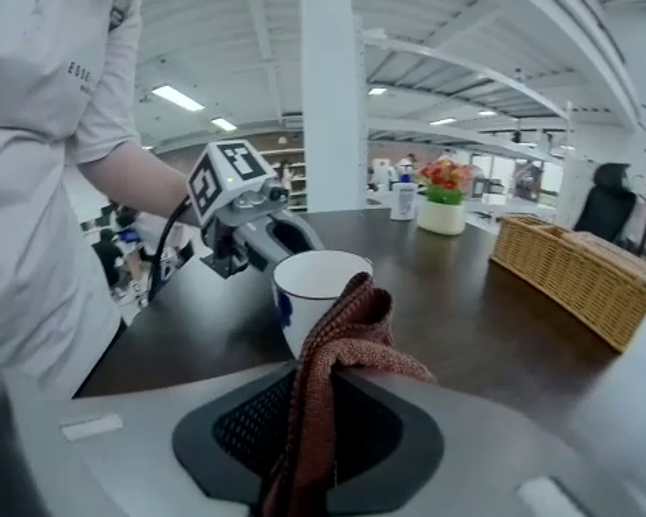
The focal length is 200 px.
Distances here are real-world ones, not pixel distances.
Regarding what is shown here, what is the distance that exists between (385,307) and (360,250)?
321 mm

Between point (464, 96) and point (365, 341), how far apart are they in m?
2.122

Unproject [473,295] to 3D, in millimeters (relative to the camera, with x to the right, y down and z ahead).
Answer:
(221, 53, 260)

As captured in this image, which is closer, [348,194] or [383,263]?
[383,263]

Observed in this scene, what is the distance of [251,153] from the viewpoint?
0.722 feet

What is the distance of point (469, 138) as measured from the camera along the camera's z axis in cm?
93.1

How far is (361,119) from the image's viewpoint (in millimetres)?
802

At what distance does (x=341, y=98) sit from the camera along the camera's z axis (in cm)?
76.6

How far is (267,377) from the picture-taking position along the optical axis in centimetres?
8.2

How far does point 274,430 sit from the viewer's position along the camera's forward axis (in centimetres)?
7.8

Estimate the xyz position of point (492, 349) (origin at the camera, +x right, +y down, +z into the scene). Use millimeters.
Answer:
(182, 97, 172)

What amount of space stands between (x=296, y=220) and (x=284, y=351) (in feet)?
0.504

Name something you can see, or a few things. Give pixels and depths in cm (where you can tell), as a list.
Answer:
- reddish-brown cloth [318, 385]: 8.9 cm
- white mug [316, 287]
- wicker basket [578, 273]

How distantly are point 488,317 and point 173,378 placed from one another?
0.366 m

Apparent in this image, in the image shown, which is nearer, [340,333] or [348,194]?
[340,333]

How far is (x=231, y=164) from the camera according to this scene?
0.617 feet

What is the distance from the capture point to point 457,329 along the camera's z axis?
0.678 ft

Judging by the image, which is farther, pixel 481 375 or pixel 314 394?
pixel 481 375
